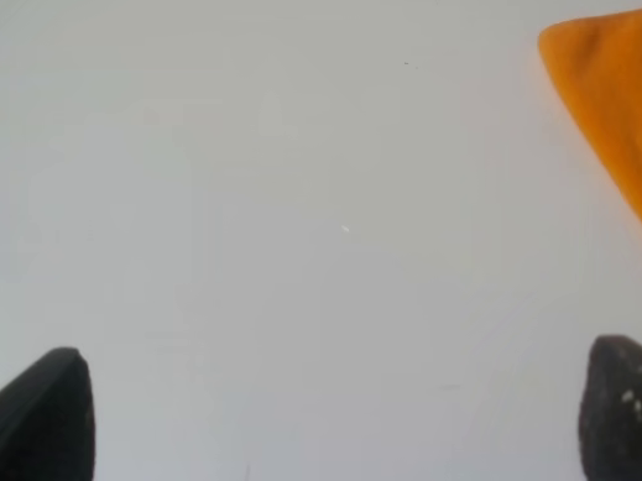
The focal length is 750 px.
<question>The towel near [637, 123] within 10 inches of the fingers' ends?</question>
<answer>no</answer>
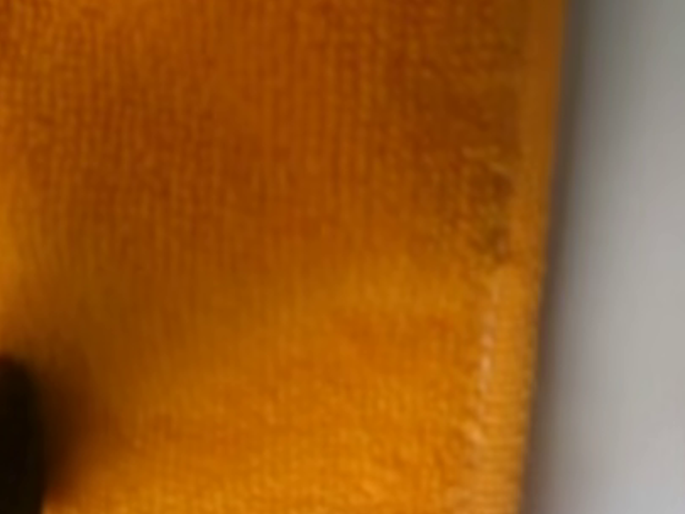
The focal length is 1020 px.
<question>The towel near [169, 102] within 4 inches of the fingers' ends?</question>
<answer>yes</answer>
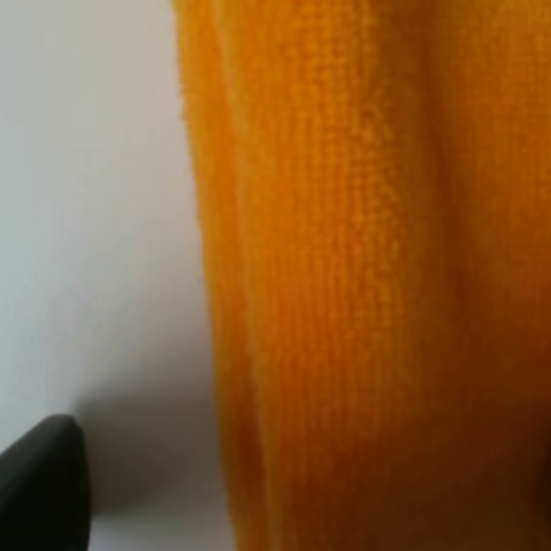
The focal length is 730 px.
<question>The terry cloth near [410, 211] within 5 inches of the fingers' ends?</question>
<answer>yes</answer>
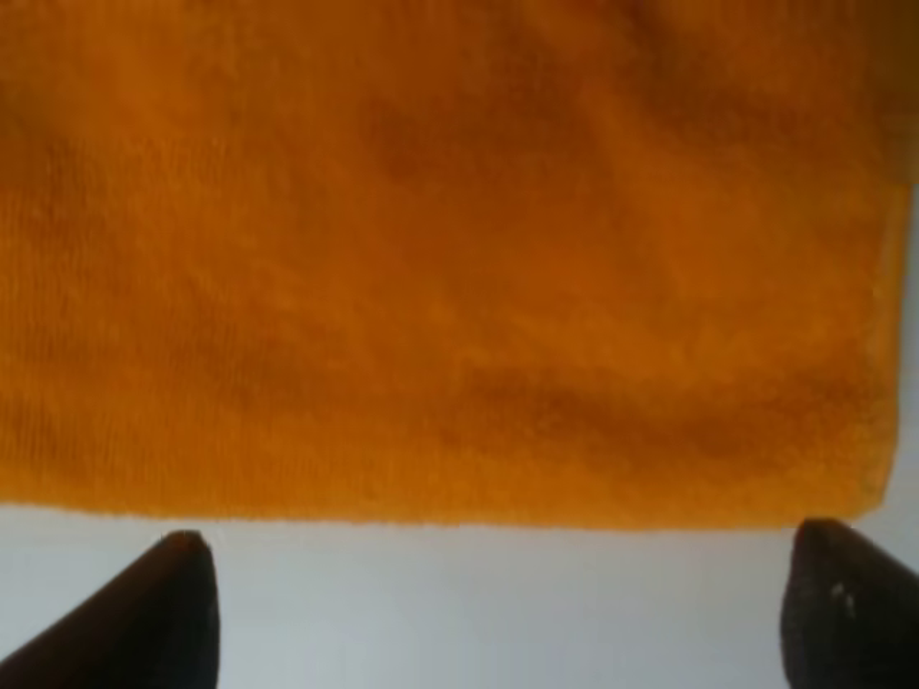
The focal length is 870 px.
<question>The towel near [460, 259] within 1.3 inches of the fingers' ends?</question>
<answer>no</answer>
